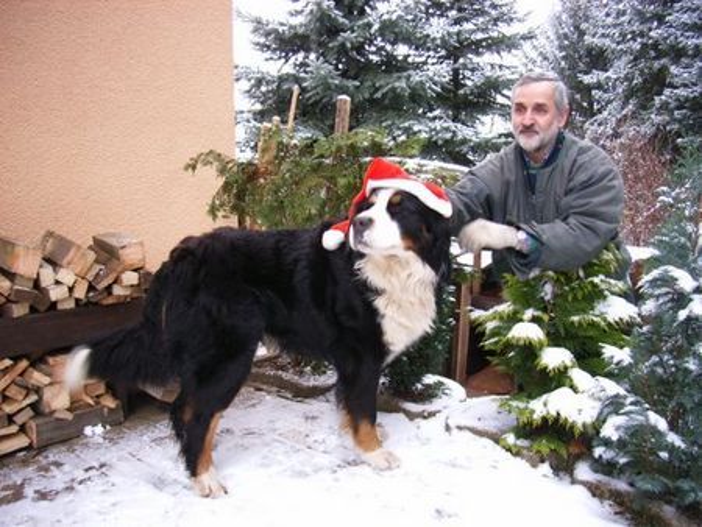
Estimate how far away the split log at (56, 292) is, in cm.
257.4
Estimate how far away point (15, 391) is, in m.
2.545
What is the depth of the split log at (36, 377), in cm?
258.0
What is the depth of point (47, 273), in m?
2.553
